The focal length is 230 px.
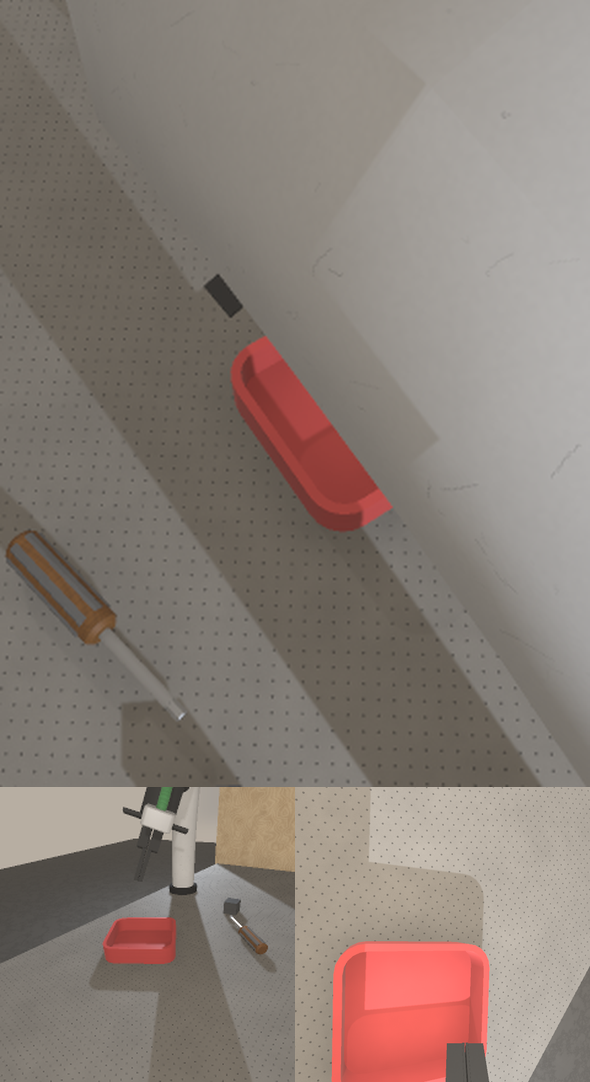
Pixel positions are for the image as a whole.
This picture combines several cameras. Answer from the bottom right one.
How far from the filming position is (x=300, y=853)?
0.20 meters

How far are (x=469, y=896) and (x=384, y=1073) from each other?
0.20 meters

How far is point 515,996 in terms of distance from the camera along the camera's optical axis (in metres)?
0.28

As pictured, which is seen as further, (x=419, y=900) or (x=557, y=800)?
(x=557, y=800)

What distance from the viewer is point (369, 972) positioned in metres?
0.22

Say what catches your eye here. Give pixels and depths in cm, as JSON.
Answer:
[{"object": "tray", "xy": [406, 1009], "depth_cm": 23.5}]

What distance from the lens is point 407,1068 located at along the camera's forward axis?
0.765ft

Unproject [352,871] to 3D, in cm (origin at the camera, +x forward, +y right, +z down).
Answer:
(21.8, -8.3, -5.9)

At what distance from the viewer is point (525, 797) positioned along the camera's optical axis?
0.899 feet

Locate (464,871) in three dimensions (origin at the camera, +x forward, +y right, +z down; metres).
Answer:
(0.253, 0.025, -0.070)

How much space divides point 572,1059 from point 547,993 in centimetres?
116.3

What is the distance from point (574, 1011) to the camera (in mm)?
1143

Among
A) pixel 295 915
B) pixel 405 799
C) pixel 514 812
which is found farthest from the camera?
pixel 514 812

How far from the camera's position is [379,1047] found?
22.8cm

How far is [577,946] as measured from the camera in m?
0.31

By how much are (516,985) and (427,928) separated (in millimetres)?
135

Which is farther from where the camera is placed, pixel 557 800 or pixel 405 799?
pixel 557 800

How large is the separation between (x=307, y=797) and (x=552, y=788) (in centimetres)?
28.1
